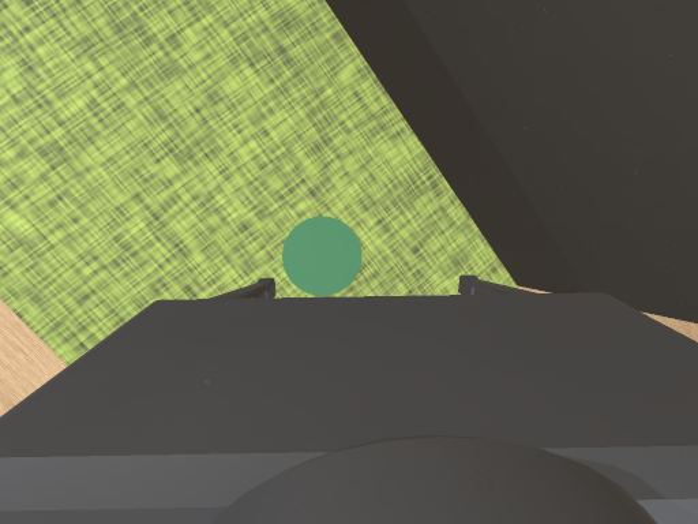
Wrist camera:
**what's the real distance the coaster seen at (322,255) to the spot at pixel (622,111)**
0.524 metres

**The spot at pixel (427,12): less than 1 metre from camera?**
yep

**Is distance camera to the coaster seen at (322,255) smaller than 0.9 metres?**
yep

